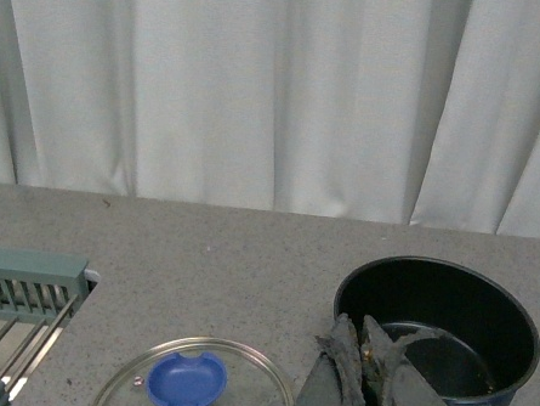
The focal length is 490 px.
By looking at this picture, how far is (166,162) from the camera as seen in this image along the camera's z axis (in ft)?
2.308

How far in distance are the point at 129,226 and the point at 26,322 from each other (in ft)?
0.561

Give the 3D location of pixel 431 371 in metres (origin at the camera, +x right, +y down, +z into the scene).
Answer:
(0.155, 0.161, 0.443)

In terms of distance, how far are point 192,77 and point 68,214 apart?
0.258 meters

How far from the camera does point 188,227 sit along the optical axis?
2.188 feet

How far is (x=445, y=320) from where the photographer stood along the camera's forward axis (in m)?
0.478

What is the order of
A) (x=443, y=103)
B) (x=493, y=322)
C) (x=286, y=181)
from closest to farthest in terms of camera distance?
(x=493, y=322) < (x=443, y=103) < (x=286, y=181)

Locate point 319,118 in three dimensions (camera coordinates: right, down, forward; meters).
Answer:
(0.065, -0.109, 0.638)

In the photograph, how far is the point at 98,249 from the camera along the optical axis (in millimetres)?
621

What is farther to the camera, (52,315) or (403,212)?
(403,212)

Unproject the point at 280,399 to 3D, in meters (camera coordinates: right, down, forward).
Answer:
(0.010, 0.174, 0.417)

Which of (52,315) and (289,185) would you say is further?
(289,185)

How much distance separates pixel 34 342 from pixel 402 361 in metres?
0.601

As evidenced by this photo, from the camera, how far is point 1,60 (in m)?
0.688

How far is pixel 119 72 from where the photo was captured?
663mm

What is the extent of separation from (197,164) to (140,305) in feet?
0.773

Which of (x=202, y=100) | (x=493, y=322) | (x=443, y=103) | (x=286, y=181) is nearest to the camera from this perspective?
(x=493, y=322)

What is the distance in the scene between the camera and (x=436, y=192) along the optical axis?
0.648 m

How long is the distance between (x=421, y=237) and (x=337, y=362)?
2.019 ft

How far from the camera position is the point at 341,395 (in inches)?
2.82

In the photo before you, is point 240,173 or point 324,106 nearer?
point 324,106

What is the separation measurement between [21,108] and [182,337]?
0.440 m

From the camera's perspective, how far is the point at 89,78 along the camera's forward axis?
0.658 metres
